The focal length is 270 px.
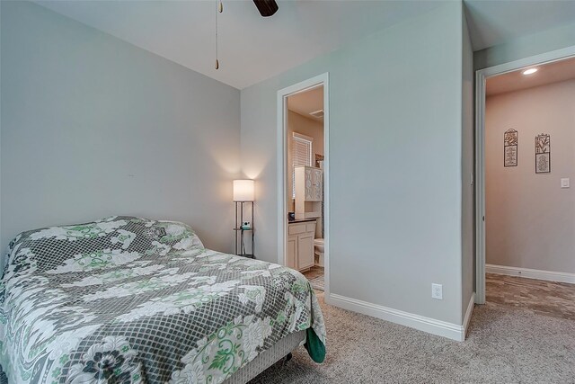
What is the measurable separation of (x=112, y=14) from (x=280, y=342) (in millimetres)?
2759

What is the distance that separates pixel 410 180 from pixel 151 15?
252 centimetres

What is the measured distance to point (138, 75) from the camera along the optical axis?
261 cm

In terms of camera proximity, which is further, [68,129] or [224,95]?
[224,95]

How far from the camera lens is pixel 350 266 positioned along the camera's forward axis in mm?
2566

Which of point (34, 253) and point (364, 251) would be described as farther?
point (364, 251)

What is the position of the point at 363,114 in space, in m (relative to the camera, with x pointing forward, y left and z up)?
(2.50, -0.71, 0.72)

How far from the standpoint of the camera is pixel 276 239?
127 inches

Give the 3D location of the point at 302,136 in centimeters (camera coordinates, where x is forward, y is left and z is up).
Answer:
(448, -25, 94)

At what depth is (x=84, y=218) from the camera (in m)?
2.22

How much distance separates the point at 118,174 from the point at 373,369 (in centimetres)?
256

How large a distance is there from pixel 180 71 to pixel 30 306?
255 centimetres

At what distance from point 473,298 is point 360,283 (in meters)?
1.21

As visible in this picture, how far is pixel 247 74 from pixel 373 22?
1.51 metres

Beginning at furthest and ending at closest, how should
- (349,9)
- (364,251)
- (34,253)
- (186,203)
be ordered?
(186,203) > (364,251) > (349,9) > (34,253)

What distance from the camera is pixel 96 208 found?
2.30 metres

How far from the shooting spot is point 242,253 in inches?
136

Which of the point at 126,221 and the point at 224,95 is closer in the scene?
the point at 126,221

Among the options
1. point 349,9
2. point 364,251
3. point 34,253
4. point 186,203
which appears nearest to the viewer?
point 34,253

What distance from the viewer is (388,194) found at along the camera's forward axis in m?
2.33

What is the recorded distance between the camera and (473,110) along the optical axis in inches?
103

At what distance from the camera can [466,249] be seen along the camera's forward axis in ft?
7.31

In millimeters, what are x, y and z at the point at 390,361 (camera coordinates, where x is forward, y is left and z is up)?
(1729, -666, -1100)
